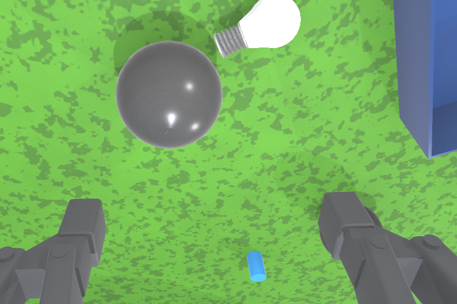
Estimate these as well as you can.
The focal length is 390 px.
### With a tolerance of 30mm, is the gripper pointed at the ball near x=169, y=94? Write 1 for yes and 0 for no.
1

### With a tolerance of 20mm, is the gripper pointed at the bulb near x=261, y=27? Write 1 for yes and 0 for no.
0

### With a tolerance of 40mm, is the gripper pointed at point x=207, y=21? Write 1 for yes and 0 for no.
1

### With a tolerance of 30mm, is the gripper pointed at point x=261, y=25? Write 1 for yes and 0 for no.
0

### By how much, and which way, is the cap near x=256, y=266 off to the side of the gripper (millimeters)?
right by 71

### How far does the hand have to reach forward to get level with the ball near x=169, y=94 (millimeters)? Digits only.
94

